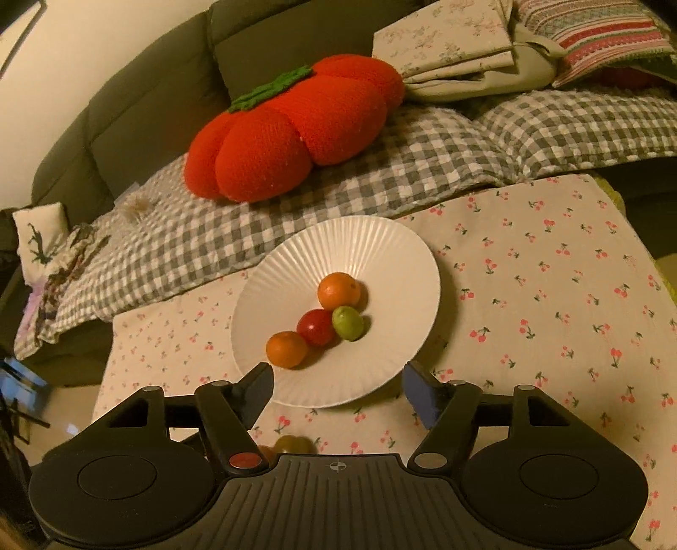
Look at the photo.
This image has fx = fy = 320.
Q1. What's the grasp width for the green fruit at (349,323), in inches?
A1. Just about 1.0 in.

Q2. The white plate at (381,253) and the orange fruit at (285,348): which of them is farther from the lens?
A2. It's the white plate.

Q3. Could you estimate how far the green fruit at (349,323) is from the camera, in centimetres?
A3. About 28.0 cm.

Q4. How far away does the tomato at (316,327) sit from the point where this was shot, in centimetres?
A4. Roughly 29.1 cm from the viewpoint.

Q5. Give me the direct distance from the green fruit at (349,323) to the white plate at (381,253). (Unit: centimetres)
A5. Somewhere around 8.8 cm.

